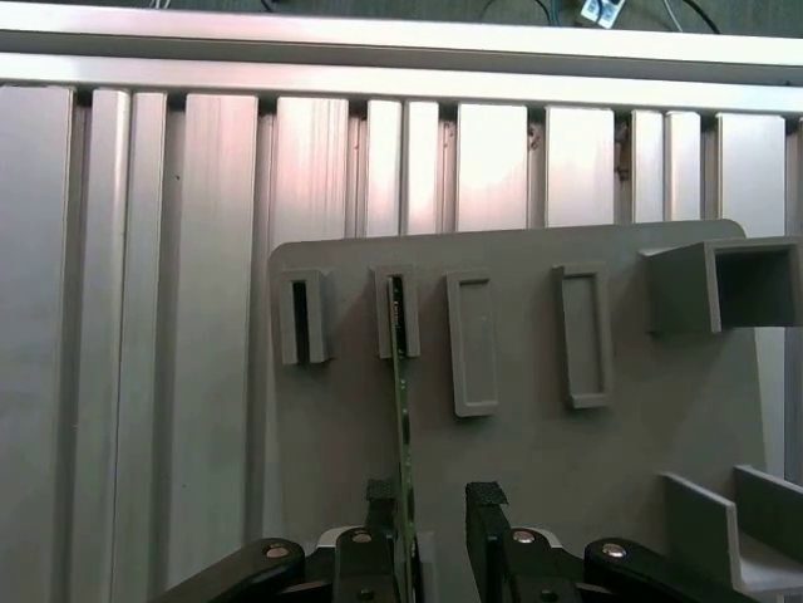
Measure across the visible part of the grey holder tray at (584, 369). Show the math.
Physical size ≈ 20.6 cm
Edges: (277, 421), (759, 406)
Apparent size = √((759 - 277)² + (421 - 406)²) = 482 px
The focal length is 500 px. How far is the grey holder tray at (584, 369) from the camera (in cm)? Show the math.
Distance from the camera = focal length · physical size / apparent size = 500 · 20.6 / 482 = 21.4 cm
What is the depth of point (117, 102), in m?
0.21
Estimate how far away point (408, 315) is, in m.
0.19
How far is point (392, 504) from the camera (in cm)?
13.5
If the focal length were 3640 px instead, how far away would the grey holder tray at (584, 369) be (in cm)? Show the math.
Distance from the camera = focal length · physical size / apparent size = 3640 · 20.6 / 482 = 155.6 cm
